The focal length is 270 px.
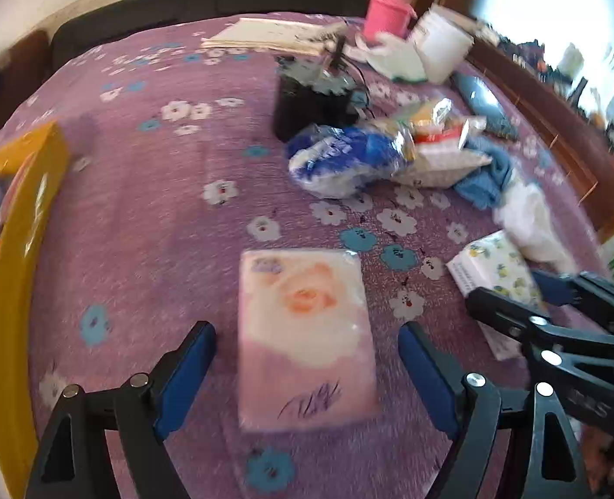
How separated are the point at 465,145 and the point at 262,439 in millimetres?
219

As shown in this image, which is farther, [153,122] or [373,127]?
[153,122]

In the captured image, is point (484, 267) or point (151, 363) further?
point (484, 267)

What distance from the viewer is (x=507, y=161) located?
0.476ft

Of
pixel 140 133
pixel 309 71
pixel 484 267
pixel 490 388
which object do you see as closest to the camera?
pixel 490 388

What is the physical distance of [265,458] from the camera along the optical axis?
3.57 inches

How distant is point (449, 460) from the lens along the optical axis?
0.041 meters

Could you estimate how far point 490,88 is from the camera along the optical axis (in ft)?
1.051

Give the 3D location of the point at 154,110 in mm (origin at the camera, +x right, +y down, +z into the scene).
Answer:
(-145, -132, 198)

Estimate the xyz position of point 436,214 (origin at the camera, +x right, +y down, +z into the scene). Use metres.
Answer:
(0.094, -0.026, 0.177)

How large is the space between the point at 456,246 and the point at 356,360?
117 mm

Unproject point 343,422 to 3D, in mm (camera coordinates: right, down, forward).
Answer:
(14, 66, 85)

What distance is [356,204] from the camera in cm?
17.0

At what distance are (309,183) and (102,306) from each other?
137 millimetres

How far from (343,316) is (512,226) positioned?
15.9 centimetres

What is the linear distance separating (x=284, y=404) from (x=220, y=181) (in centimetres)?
13.7

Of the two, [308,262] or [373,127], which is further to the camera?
[373,127]

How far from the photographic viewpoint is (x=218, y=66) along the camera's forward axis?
0.259 m

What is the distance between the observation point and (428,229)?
6.64 inches

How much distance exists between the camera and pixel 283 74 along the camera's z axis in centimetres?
15.6

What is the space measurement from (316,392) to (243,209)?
0.362 ft

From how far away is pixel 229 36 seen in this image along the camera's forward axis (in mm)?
324

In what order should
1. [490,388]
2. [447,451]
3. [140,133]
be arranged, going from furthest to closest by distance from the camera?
[140,133]
[447,451]
[490,388]
